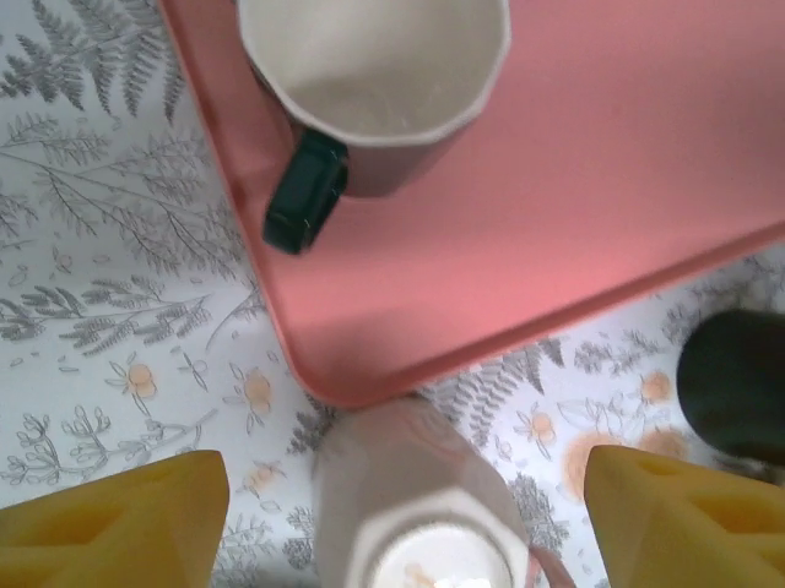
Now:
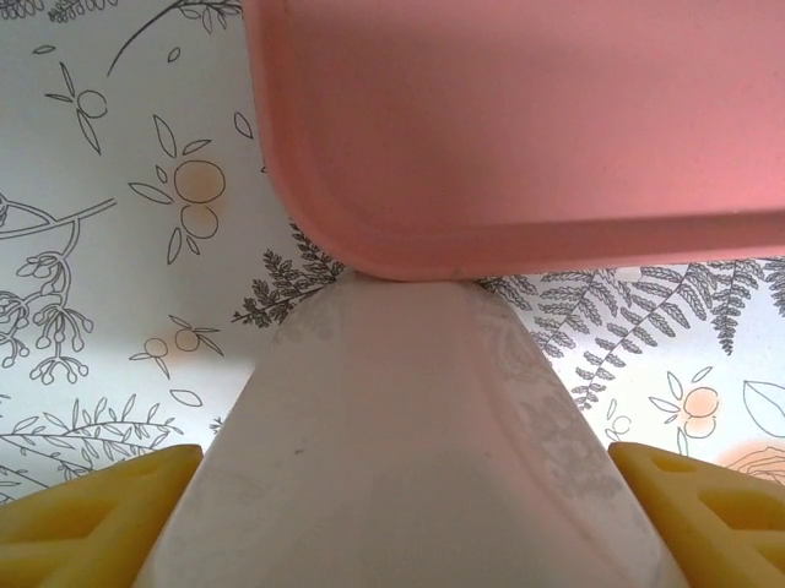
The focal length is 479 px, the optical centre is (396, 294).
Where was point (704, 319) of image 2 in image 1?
[522, 379]
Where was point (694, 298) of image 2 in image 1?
[512, 370]
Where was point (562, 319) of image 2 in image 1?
[452, 401]
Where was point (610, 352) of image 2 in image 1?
[482, 410]
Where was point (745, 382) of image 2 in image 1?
[557, 404]
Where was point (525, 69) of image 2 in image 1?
[393, 295]
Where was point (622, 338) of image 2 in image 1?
[486, 401]
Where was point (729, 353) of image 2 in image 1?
[542, 392]
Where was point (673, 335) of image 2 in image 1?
[511, 392]
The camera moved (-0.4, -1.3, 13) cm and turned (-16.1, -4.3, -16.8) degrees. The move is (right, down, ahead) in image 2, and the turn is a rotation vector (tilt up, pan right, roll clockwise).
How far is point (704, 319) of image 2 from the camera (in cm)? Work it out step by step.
Match in image 1: (522, 379)
Lens distortion: small
With the camera's turn undone = (522, 379) rotated by (16.1, 4.3, 16.8) degrees = (547, 284)
Disparity in x = 547 - 704 = -157 px
Pixels from centre = 547 - 396 = 151 px
Depth = (focal length * move right - pixels from centre * move ahead) / disparity = (479 * (-0.4) - 151 * 13) / (-157) = (-191.6 - 1963) / (-157) = -2154.6 / (-157) = 13.7 cm
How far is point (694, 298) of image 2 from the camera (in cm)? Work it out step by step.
Match in image 1: (512, 370)
Lens distortion: small
With the camera's turn undone = (512, 370) rotated by (16.1, 4.3, 16.8) degrees = (541, 272)
Disparity in x = 541 - 694 = -153 px
Pixels from centre = 541 - 396 = 145 px
Depth = (focal length * move right - pixels from centre * move ahead) / disparity = (479 * (-0.4) - 145 * 13) / (-153) = (-191.6 - 1885) / (-153) = -2076.6 / (-153) = 13.6 cm
